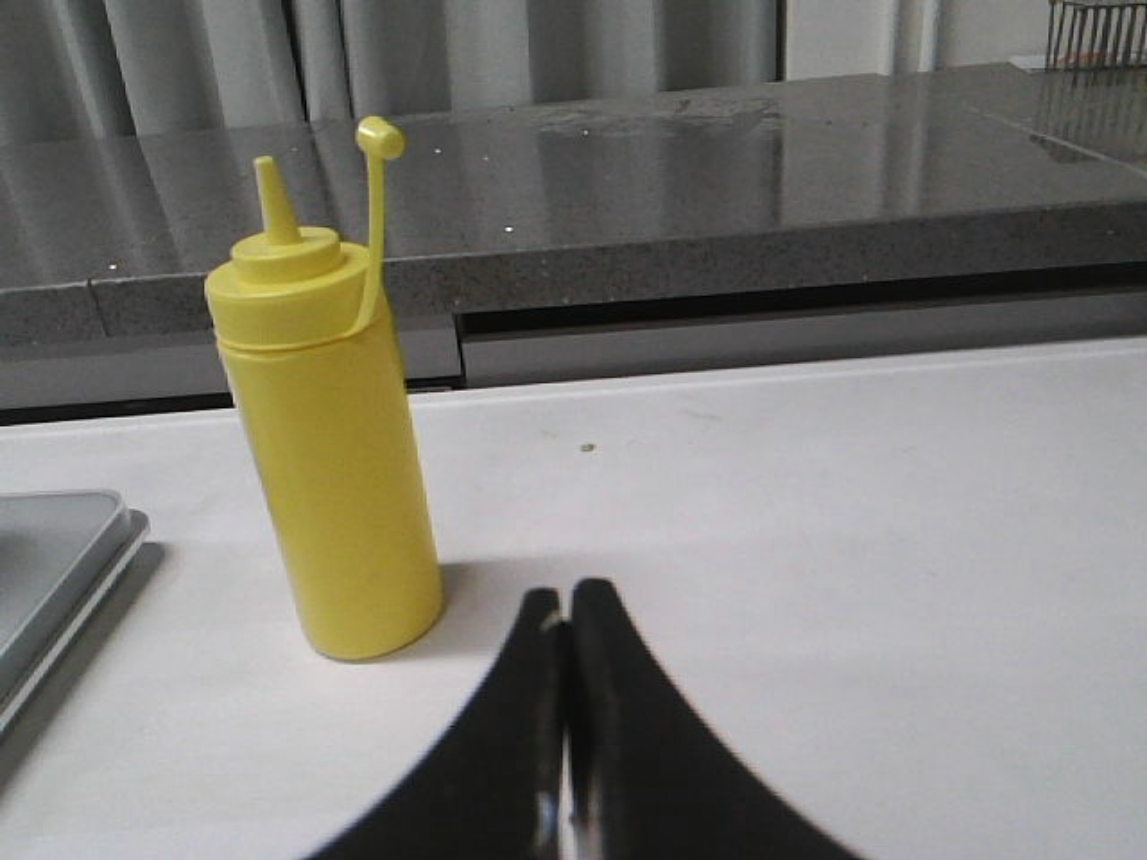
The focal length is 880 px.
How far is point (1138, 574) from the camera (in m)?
0.38
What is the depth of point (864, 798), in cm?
29.2
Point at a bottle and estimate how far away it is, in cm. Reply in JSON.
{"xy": [336, 466], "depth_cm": 31.0}
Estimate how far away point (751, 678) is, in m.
0.34
